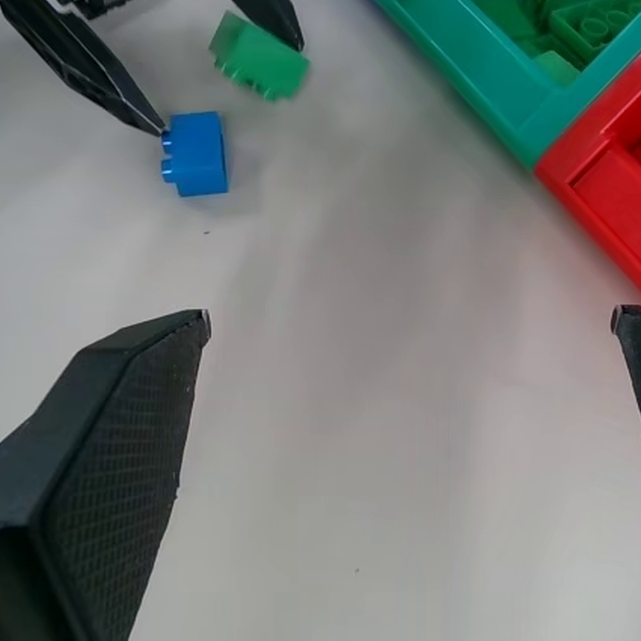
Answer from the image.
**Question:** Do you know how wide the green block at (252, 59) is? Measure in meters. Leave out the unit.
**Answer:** 0.025

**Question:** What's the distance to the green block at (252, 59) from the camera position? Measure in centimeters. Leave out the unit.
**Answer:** 25.6

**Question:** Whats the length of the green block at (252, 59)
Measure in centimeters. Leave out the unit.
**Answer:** 4.3

